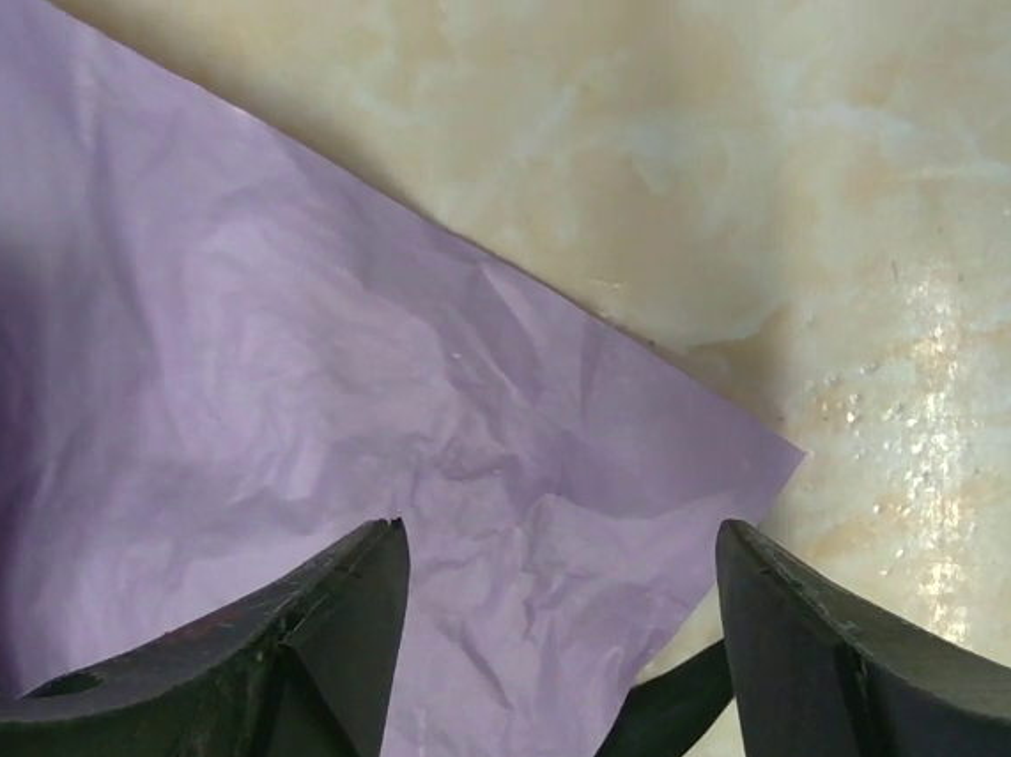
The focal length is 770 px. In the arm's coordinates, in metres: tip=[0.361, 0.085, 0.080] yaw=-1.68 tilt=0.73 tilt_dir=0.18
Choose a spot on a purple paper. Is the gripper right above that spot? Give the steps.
Purple paper: pixel (254, 365)
Where the gripper would land: (615, 465)
Gap right in the picture ≈ -0.109 m
Gap up in the picture ≈ 0.024 m
Picture right, in the arm's axes = (cos(yaw), sin(yaw)) = (cos(-1.68), sin(-1.68)) = (-0.109, -0.994)
Picture up, in the arm's axes = (-sin(yaw), cos(yaw)) = (0.994, -0.109)
Move = gap right × picture right + gap up × picture up = -0.109 × (-0.109, -0.994) + 0.024 × (0.994, -0.109) = (0.036, 0.106) m
Target = tip + move = (0.361, 0.085) + (0.036, 0.106) = (0.397, 0.191) m
Distance to move = √(0.036² + 0.106²) = 0.112 m
Lined up (within 0.02 m)? 0.112 ≥ 0.02, so no
